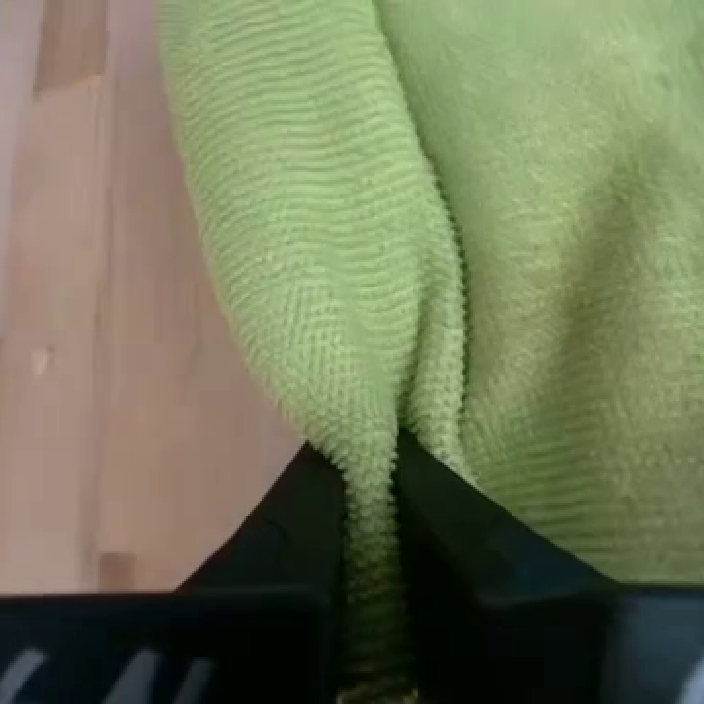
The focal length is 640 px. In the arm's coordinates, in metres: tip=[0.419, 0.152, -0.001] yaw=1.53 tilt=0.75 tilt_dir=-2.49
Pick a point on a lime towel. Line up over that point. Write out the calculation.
Lime towel: at (401, 399)
Spot straight below the gripper: (376, 462)
Gap right in the picture ≈ 0.008 m
Gap up in the picture ≈ 0.010 m
Picture right, in the arm's axes = (cos(yaw), sin(yaw)) = (cos(1.53), sin(1.53)) = (0.041, 0.999)
Picture up, in the arm's axes = (-sin(yaw), cos(yaw)) = (-0.999, 0.041)
Move = gap right × picture right + gap up × picture up = 0.008 × (0.041, 0.999) + 0.010 × (-0.999, 0.041) = (-0.010, 0.008) m
Target = tip + move = (0.419, 0.152) + (-0.010, 0.008) = (0.409, 0.160) m
Length of the move = √((-0.010)² + 0.008²) = 0.013 m
Already lined up (within 0.02 m)? 0.013 < 0.02, so yes
